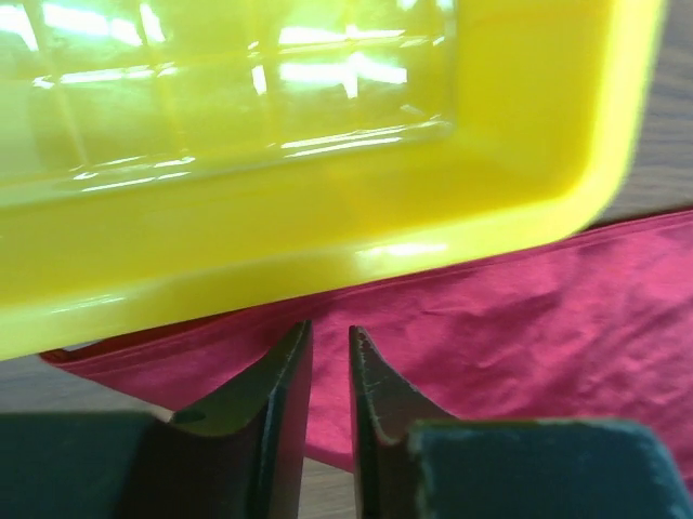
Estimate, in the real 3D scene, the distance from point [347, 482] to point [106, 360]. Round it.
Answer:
Around 14 centimetres.
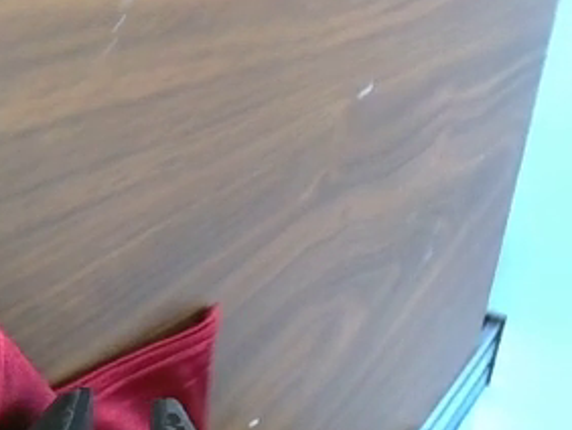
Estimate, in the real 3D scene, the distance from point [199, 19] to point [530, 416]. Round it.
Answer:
Around 69 centimetres.
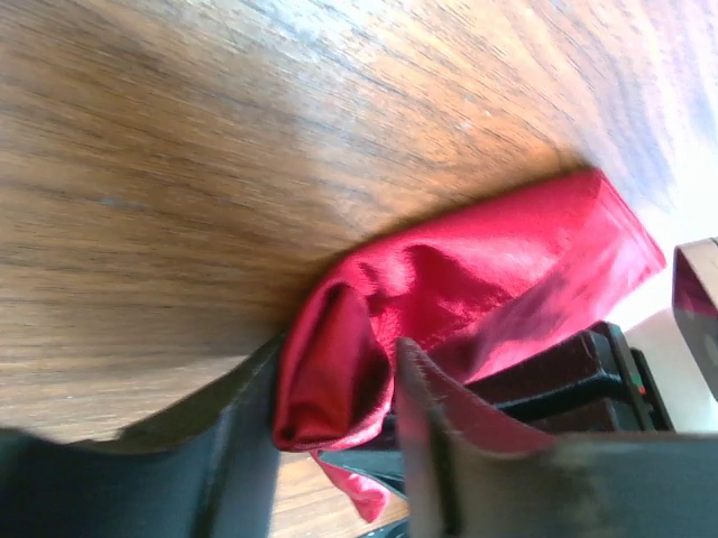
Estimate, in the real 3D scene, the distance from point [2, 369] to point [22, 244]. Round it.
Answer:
Around 4 centimetres.
